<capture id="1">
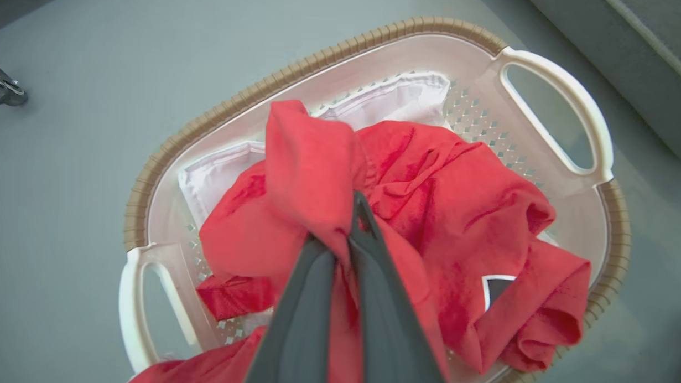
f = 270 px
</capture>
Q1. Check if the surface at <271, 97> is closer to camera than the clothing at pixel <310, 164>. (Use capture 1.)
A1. no

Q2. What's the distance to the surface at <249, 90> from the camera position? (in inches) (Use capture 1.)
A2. 7.1

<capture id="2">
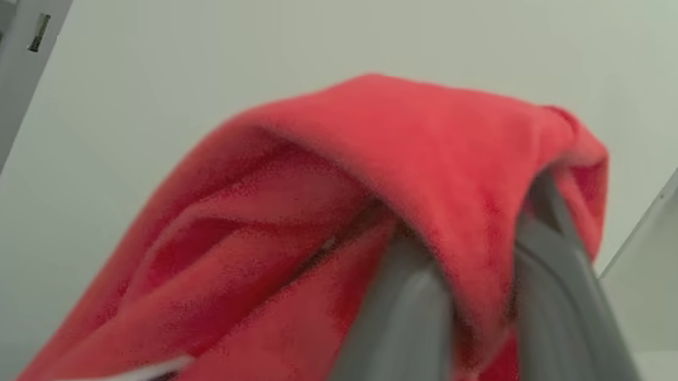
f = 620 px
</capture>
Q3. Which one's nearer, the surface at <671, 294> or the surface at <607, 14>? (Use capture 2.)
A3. surface at <607, 14>

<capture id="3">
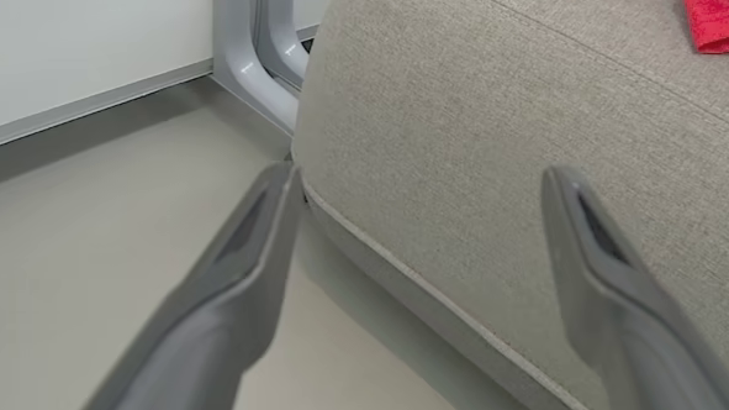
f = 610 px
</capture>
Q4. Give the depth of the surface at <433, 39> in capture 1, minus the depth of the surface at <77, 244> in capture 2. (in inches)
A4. -19.6

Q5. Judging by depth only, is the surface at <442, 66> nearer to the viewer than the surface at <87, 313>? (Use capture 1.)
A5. yes

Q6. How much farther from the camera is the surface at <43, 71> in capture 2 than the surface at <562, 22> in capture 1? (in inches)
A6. 9.7

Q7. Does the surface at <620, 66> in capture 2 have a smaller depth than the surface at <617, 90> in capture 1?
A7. no

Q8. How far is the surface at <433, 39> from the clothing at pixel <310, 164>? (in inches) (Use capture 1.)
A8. 7.0

